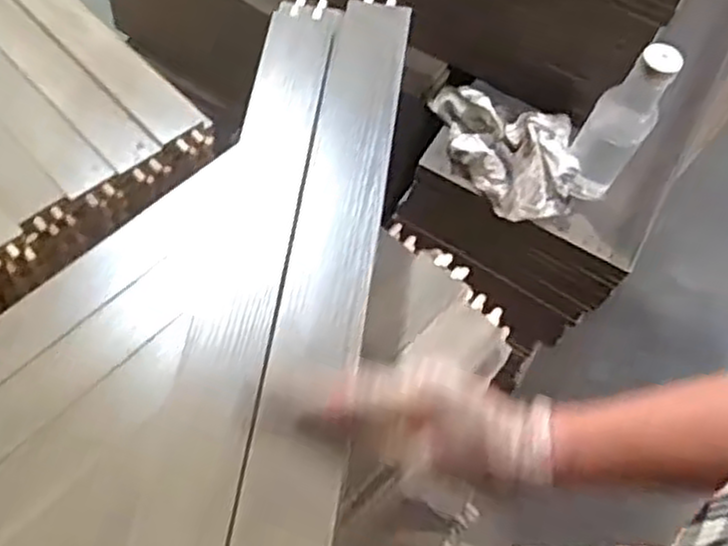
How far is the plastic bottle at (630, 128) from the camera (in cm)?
86.2
